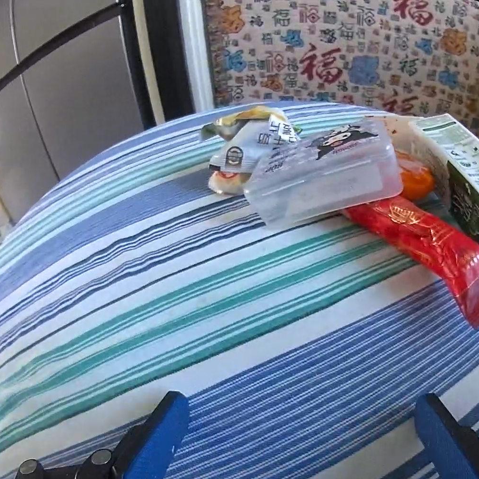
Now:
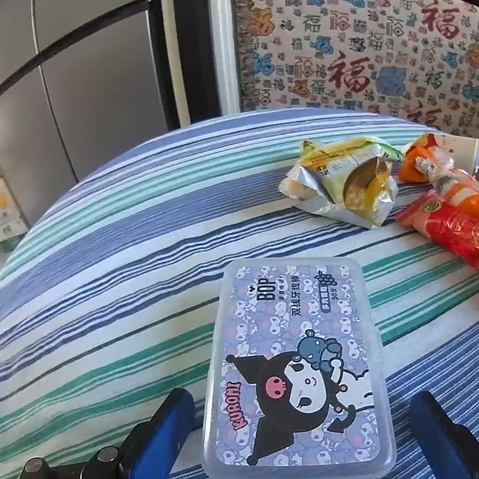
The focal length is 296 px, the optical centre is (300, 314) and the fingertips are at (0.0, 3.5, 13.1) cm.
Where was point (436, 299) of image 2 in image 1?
[343, 282]
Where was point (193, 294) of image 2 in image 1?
[117, 288]
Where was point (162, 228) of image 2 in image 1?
[106, 229]
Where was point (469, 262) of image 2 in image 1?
[390, 241]
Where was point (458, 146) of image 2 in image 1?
[401, 126]
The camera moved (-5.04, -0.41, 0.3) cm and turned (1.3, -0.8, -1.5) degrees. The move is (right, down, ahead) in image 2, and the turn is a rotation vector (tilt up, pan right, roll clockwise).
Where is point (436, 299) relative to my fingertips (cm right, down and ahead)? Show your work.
Match in image 1: (343, 282)
Lens distortion: too large to triangulate
Estimated depth: about 15.1 cm
Right of the camera: about 7.5 cm
Down from the camera: about -0.8 cm
Offset = (right, down, depth) - fingertips = (7.5, -0.8, 15.1) - (0.0, 3.5, 13.1) = (7.5, -4.3, 2.0) cm
Between the fingers? no
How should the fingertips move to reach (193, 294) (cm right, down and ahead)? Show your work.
Match in image 1: (117, 288)
Lens distortion: too large to triangulate
Estimated depth: about 15.2 cm
Right of the camera: about -5.8 cm
Down from the camera: about -1.1 cm
Offset = (right, down, depth) - fingertips = (-5.8, -1.1, 15.2) - (0.0, 3.5, 13.1) = (-5.8, -4.6, 2.1) cm
Between the fingers? no
